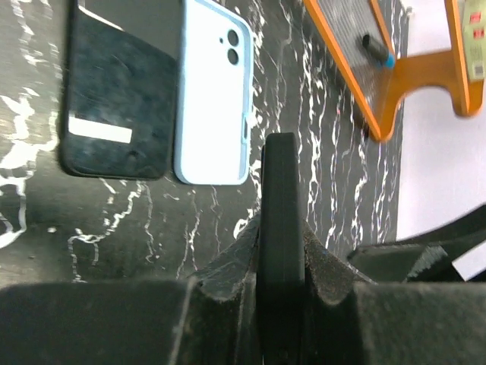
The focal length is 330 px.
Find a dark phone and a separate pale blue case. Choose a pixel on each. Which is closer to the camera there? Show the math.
Dark phone: pixel (120, 77), depth: about 21.4 cm
Separate pale blue case: pixel (214, 90), depth: about 28.2 cm
Compare the depths: 21.4 < 28.2
Answer: dark phone
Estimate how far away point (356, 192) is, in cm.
55.4
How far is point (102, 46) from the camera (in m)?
0.205
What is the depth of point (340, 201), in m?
0.506
